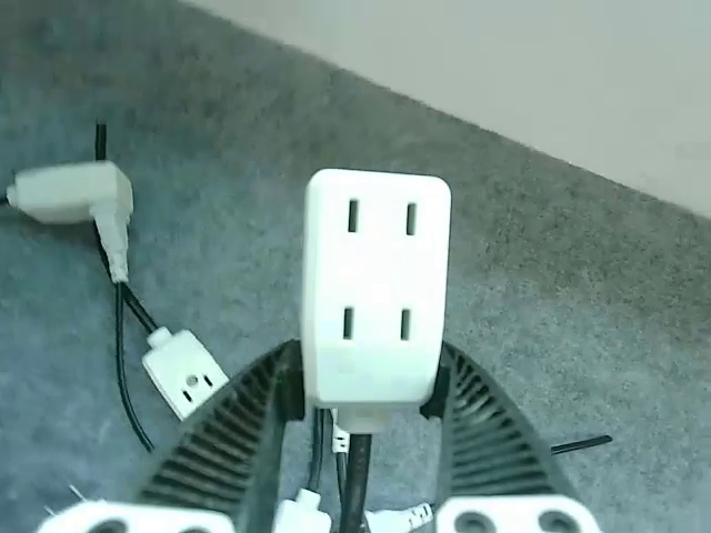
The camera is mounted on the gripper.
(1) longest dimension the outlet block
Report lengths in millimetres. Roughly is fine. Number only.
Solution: 52
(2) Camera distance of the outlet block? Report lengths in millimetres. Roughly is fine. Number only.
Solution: 111
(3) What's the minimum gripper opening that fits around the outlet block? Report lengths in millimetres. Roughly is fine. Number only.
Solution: 32
